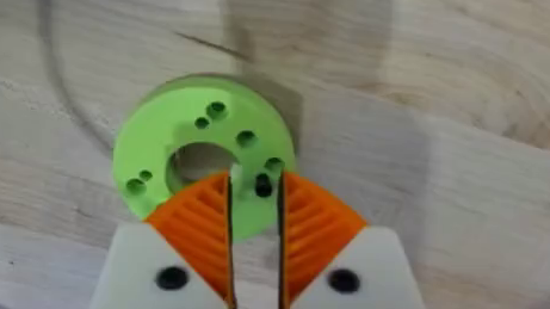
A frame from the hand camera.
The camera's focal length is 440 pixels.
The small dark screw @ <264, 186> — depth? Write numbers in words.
twenty-one centimetres
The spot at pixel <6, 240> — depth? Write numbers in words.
twenty-five centimetres
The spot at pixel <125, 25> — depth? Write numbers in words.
nineteen centimetres
